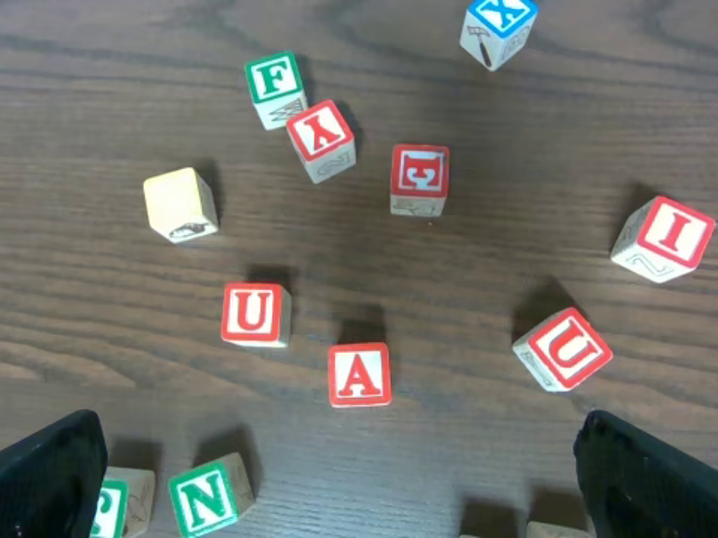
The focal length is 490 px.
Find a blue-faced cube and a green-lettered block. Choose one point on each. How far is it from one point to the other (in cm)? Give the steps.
Blue-faced cube: pixel (503, 35), depth ≈ 27.6 cm
Green-lettered block: pixel (277, 90), depth ≈ 28.3 cm
Difference across the image ≈ 13.3 cm
Depth difference = 28.3 - 27.6 = 0.7 cm
Straight-line distance = sqrt(difference across the image^2 + depth difference^2) = sqrt(13.3^2 + 0.7^2) = 13.3 cm
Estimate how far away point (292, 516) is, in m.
0.26
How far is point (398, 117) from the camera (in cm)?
30.5
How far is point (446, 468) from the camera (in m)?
0.25
